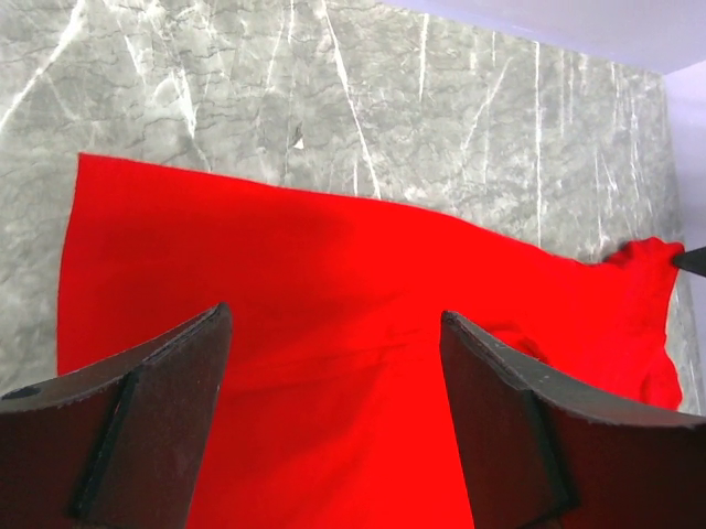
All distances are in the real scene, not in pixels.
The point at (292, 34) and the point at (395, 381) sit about 211 mm from each other.
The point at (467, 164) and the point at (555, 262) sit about 121 mm from each other.
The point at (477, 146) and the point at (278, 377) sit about 231 mm from each other.
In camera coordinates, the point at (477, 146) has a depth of 333 mm.
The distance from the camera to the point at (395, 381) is 266 mm.
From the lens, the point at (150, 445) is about 92 mm away.
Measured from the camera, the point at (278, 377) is 219 mm away.
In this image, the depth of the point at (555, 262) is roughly 365 mm.
